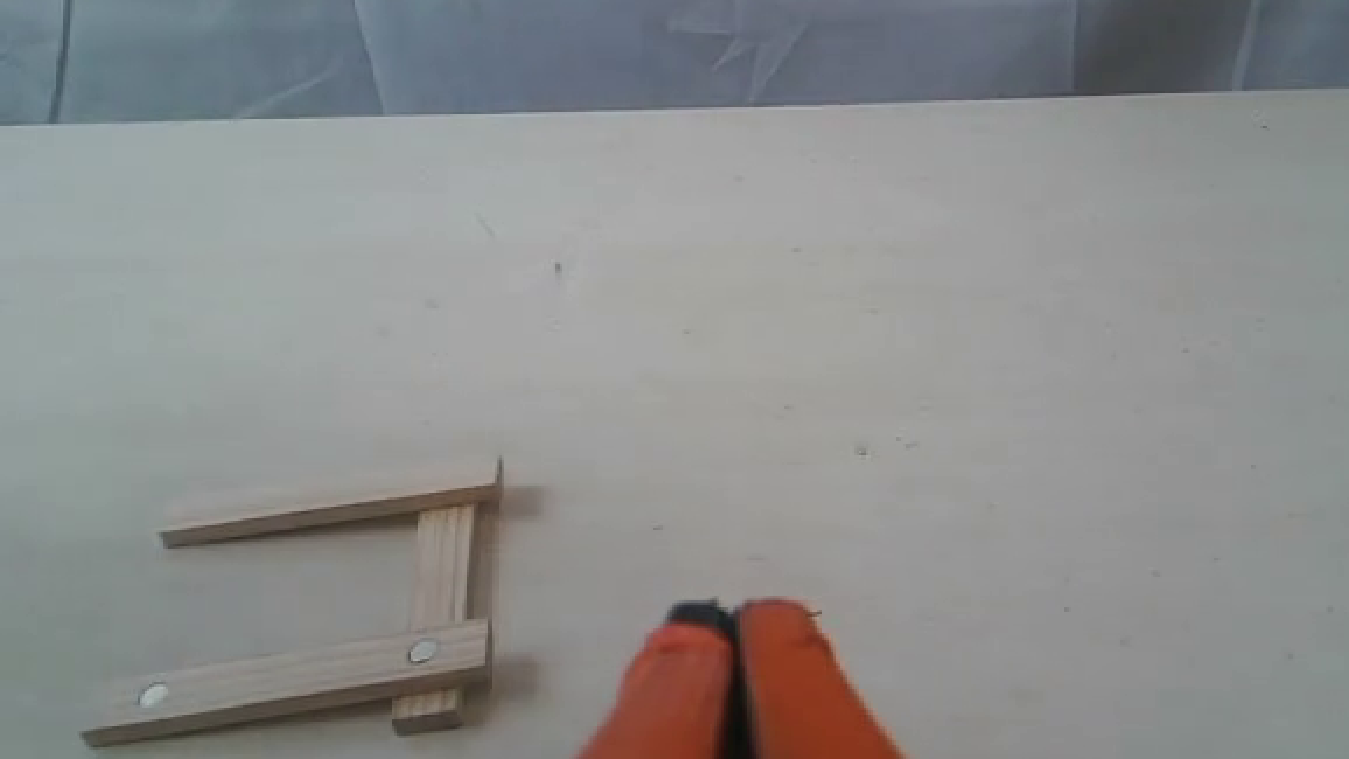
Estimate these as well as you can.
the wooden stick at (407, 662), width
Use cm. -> Roughly 1.8 cm.
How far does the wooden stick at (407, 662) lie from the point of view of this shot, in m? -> Its depth is about 0.329 m.
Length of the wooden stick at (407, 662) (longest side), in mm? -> Looks like 110 mm.
